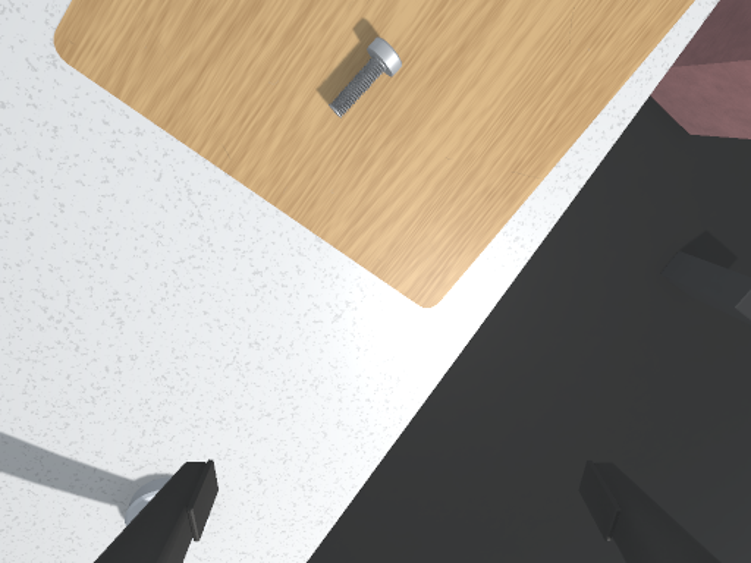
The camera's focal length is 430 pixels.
### Suppose you drive the end effector forward by 10 cm. Would you still come up short of the bolt @ (367, 75)?
Yes

### left/right distance from the fingertips to the bolt @ (367, 75)
I need it in centimetres.
1.0 cm to the left, more or less.

### With respect to the gripper, is the spot at (539, 97) located on the left or on the right?
Confirmed: right.

### How much lateral travel brings the tool tip in line with the spot at (214, 239)? I need it in centimetres.
15.5 cm to the left, more or less.

### fingertips to the spot at (214, 239), forward component along the approach axis only? I need it in centimetres.
Roughly 30.0 cm.

### Side offset from my fingertips to the spot at (407, 346)? I need it in centimetres.
About 3.3 cm to the right, I think.

### Which way, up or down in its own camera frame, should the end effector shift to point directly at the bolt @ (367, 75)?
The gripper should go up.

### Is moving up or moving down in the wrist cam view what aims the gripper at the spot at (539, 97)?
Up, in the image.

